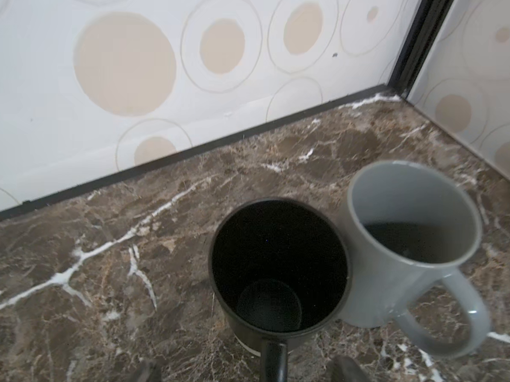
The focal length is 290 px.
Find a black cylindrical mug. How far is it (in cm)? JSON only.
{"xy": [273, 226], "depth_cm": 21.7}
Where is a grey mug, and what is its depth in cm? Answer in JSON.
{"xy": [410, 218], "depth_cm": 22.1}
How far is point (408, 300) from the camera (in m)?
0.195
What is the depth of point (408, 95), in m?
0.506
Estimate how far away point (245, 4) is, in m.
0.318
